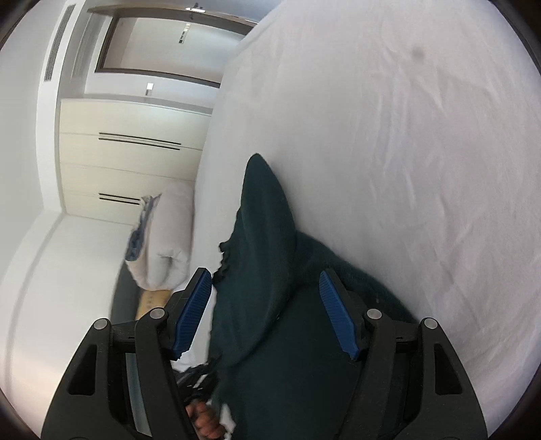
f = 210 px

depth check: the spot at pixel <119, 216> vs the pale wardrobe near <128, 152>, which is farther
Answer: the spot at pixel <119, 216>
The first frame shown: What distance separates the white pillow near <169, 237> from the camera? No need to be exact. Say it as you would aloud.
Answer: one hundred twenty-four centimetres
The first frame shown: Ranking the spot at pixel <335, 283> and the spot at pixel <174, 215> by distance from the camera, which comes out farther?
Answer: the spot at pixel <174, 215>
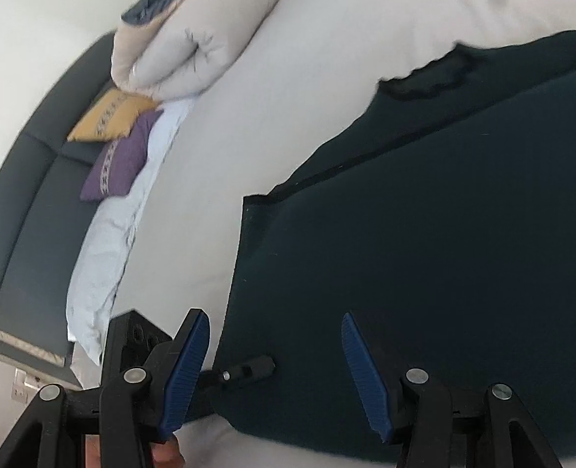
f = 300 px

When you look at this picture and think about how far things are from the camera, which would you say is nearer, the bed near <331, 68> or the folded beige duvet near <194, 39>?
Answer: the bed
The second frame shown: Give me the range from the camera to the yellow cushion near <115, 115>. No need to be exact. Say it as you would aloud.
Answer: ninety-seven centimetres
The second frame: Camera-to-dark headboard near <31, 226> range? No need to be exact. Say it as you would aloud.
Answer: ninety-nine centimetres
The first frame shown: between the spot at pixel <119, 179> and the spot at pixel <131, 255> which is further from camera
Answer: the spot at pixel <119, 179>
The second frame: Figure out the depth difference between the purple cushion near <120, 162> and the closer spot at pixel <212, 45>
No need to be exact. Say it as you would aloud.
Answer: twenty centimetres
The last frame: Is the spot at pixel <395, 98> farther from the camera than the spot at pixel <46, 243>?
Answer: no
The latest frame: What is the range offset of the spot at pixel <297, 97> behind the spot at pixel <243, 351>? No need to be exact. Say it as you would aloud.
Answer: thirteen centimetres
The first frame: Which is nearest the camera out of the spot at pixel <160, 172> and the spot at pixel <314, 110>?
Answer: the spot at pixel <314, 110>
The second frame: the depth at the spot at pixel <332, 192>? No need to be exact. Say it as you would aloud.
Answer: twenty-two centimetres
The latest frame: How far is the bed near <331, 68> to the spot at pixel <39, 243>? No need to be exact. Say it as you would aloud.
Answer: one hundred thirty-five centimetres
